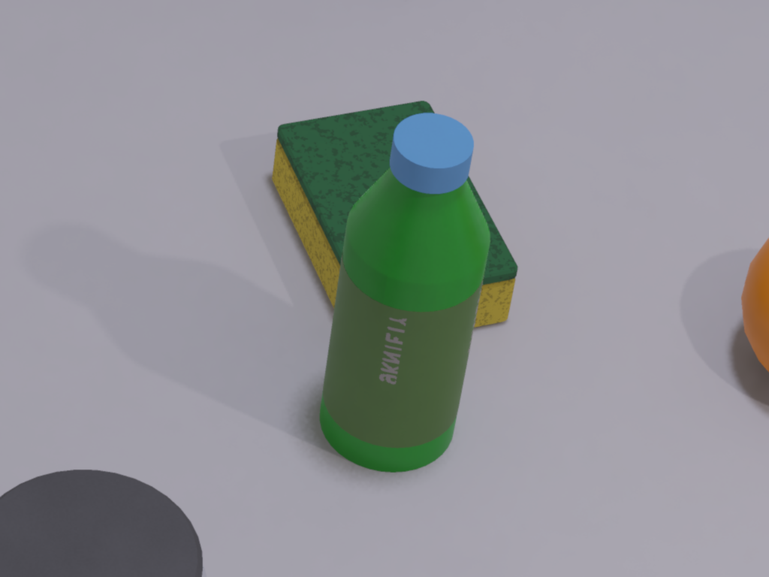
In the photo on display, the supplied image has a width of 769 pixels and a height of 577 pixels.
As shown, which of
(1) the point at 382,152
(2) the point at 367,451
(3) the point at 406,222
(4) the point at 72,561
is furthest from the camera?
(1) the point at 382,152

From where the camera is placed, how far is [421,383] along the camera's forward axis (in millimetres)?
1171

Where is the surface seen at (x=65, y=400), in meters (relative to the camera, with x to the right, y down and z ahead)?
(-0.128, 0.045, 1.215)

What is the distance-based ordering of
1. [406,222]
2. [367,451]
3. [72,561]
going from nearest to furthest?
[72,561] → [406,222] → [367,451]

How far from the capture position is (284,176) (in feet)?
4.254

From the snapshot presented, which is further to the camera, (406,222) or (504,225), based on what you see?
(504,225)

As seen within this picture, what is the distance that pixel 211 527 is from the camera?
1.177 meters

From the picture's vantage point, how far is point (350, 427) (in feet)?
3.924

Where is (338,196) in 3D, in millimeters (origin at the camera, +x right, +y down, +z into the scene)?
(-19, -39, 1268)

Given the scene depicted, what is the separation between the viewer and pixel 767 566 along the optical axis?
3.920ft

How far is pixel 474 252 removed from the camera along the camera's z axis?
3.730 ft

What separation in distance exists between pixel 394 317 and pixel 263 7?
29.7 cm

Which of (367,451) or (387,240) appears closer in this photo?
(387,240)

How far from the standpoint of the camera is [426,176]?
110.8 centimetres

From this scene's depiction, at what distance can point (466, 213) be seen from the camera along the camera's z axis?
1130 mm

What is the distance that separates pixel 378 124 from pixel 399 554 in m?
0.215

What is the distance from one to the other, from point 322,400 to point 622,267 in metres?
0.166

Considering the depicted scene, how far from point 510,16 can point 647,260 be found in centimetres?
16.5

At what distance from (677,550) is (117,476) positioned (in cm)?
25.7

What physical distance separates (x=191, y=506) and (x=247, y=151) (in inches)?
8.15

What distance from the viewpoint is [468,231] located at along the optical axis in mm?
1133

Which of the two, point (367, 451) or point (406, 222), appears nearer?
point (406, 222)

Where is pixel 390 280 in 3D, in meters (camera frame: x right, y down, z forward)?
(0.002, -0.003, 1.132)
